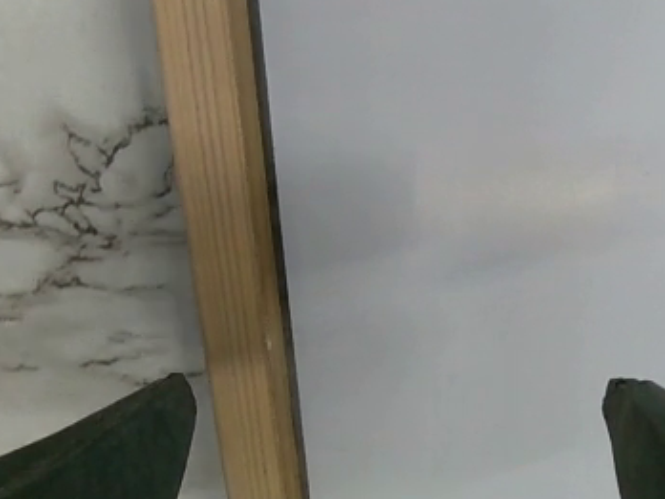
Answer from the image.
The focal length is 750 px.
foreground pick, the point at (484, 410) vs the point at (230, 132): The point at (230, 132)
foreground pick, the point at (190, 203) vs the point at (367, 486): The point at (190, 203)
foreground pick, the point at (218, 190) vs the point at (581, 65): The point at (218, 190)
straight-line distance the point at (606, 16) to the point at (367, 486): 15.2 centimetres
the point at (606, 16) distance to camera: 19.7 centimetres
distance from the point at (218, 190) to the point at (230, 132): 1.3 centimetres
